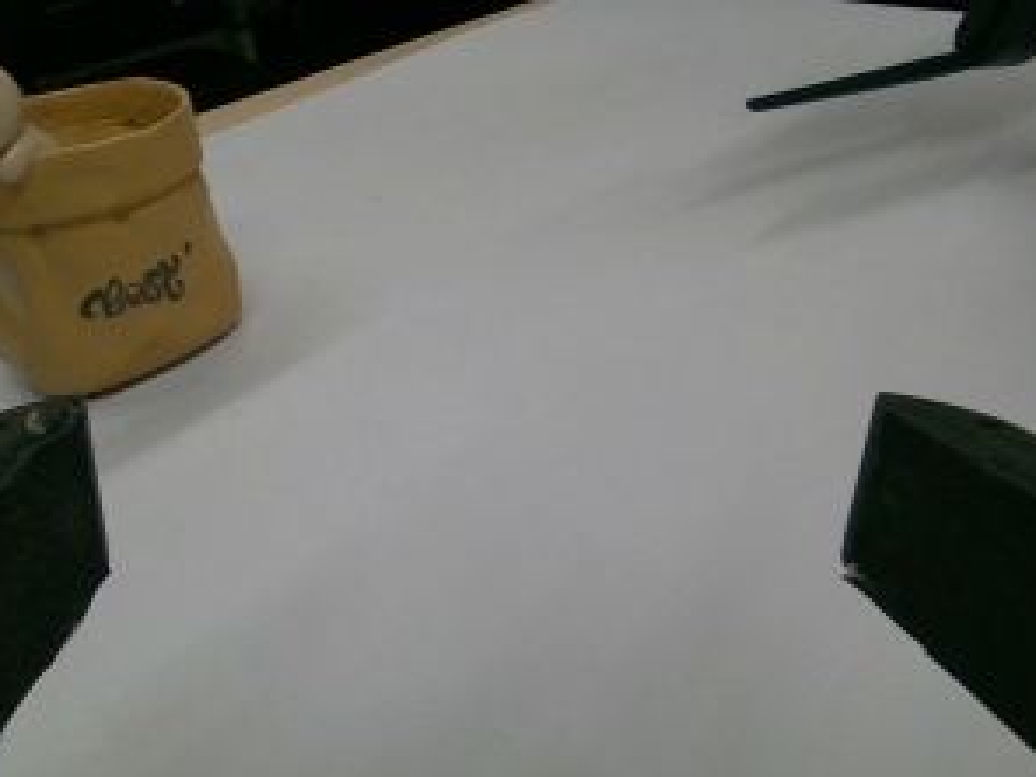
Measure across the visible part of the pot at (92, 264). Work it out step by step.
Actual size: about 9.3 cm
Opposite edges: (9, 74), (167, 366)
Size in pixels = sqrt((167 - 9)^2 + (366 - 74)^2) = 332 px
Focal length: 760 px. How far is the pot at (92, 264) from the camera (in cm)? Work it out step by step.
Depth = focal length * actual size / size in pixels = 760 * 9.3 / 332 = 21.3 cm
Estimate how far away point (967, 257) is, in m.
0.270
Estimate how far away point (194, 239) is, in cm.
24.1
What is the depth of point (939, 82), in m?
0.404
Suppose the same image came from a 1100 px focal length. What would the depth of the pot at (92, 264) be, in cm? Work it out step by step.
Depth = focal length * actual size / size in pixels = 1100 * 9.3 / 332 = 30.8 cm
